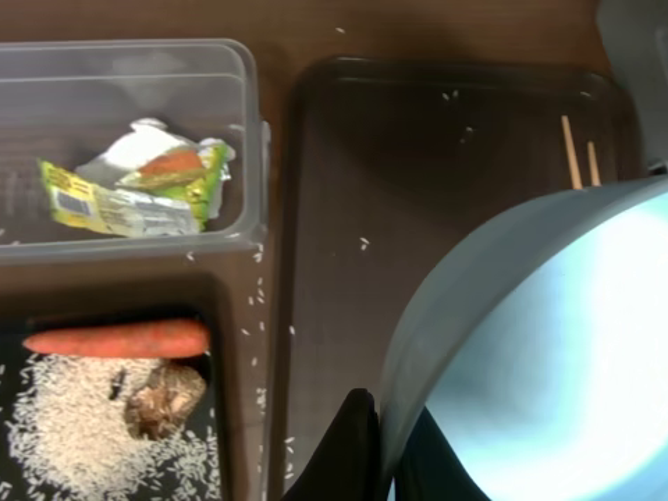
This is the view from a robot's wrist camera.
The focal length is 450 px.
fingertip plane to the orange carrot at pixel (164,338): 19.3 centimeters
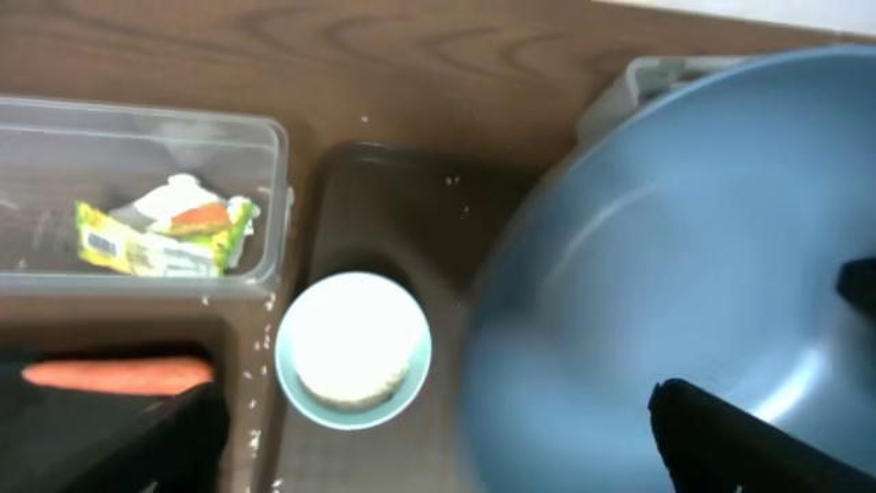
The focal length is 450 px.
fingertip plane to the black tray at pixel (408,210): 34.1 centimeters
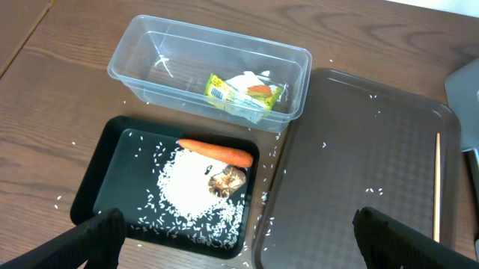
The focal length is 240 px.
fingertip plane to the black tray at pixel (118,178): 27.2 centimeters
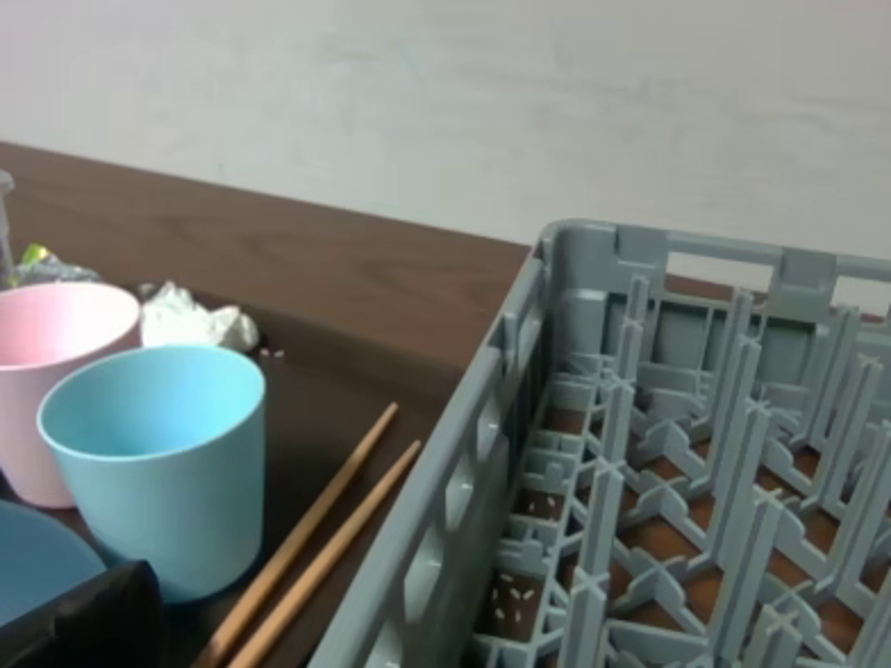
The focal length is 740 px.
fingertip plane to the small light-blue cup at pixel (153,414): 19.4 centimeters
